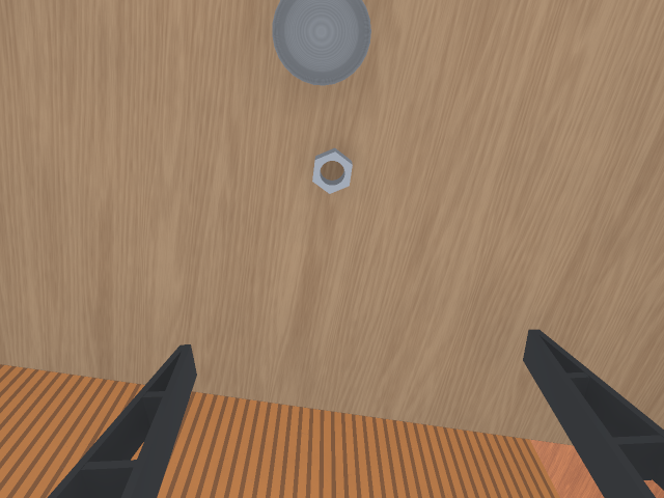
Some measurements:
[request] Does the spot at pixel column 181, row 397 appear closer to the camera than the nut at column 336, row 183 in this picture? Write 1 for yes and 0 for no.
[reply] 1
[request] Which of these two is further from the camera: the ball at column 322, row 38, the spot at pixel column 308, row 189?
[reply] I think the spot at pixel column 308, row 189.
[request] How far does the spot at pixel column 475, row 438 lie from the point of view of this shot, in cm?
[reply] That's 67.1 centimeters.
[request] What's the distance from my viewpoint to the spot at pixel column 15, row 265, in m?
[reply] Around 0.269 meters.
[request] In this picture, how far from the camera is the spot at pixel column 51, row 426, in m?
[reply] It's roughly 0.553 meters from the lens.
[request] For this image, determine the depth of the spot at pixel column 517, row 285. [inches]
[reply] I'd estimate 10.9 inches.
